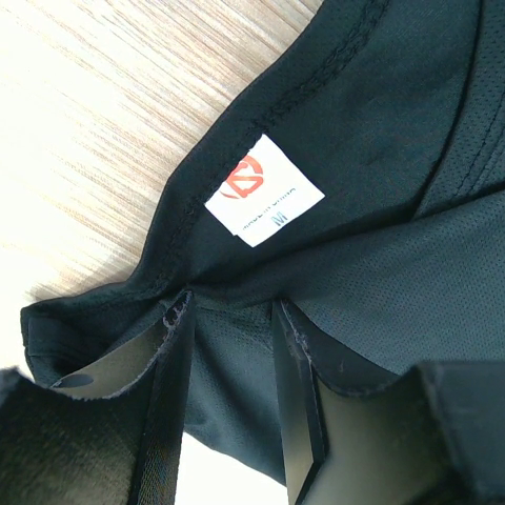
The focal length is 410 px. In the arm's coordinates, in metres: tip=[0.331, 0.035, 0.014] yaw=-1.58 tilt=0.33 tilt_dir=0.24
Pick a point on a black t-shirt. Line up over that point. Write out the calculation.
Black t-shirt: at (455, 264)
Going straight down, the gripper lands at: (235, 305)
Error right in the picture: about 0.073 m
Error up in the picture: about 0.021 m
Picture right, in the arm's axes = (cos(yaw), sin(yaw)) = (cos(-1.58), sin(-1.58)) = (-0.009, -1.000)
Picture up, in the arm's axes = (-sin(yaw), cos(yaw)) = (1.000, -0.009)
Move = error right * picture right + error up * picture up = 0.073 * (-0.009, -1.000) + 0.021 * (1.000, -0.009) = (0.020, -0.073) m
New position = tip + move = (0.331, 0.035) + (0.020, -0.073) = (0.351, -0.038) m
Length of the move = sqrt(0.020^2 + (-0.073)^2) = 0.076 m
Lined up before the move (within 0.02 m)? 0.076 >= 0.02, so no
